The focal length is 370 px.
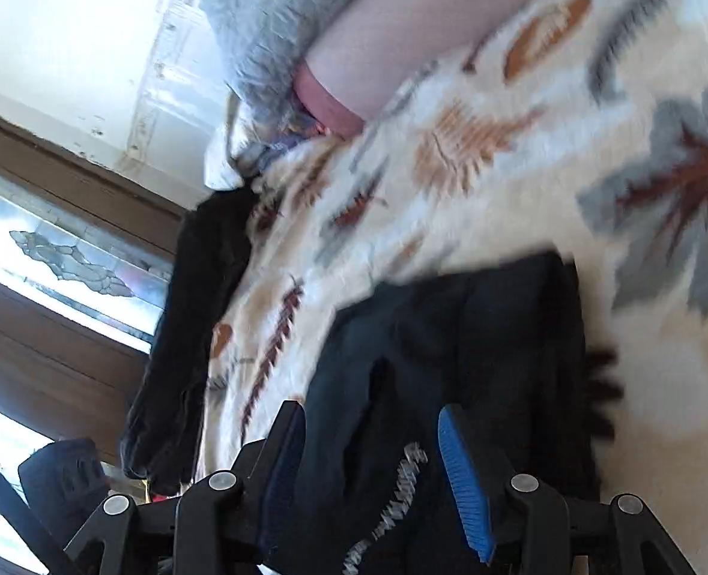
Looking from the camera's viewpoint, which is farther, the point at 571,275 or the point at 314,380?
the point at 314,380

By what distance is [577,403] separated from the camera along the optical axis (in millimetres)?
132

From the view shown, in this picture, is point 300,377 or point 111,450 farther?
point 111,450

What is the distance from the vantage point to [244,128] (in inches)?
29.51

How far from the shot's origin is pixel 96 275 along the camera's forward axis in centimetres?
110.1

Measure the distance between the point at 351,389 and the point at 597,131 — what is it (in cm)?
23.7

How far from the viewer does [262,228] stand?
2.572 ft

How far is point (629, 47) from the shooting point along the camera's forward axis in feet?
0.611

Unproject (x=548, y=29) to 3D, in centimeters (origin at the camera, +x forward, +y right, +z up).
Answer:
(28.9, 20.7, 29.0)

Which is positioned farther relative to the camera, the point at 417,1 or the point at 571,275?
the point at 417,1

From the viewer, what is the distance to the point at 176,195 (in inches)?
53.52

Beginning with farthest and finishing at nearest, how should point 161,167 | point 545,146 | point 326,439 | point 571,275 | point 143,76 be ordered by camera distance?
point 161,167 → point 143,76 → point 545,146 → point 326,439 → point 571,275

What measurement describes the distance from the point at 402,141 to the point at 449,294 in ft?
1.048

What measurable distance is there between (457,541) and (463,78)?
1.508ft

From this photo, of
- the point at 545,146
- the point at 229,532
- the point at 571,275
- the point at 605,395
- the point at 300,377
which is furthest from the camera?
the point at 300,377

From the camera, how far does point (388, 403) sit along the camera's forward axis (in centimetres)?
18.1

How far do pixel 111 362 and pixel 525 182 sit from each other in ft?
4.265

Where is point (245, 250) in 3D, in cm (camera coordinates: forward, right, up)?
(80.3, -24.2, 8.5)

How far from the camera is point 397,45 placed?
50.5 cm

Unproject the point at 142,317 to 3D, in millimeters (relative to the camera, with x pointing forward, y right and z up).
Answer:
(1182, -768, -97)

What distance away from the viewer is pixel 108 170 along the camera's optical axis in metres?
1.196

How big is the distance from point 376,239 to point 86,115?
1.427 metres

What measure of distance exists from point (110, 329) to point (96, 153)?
726 mm
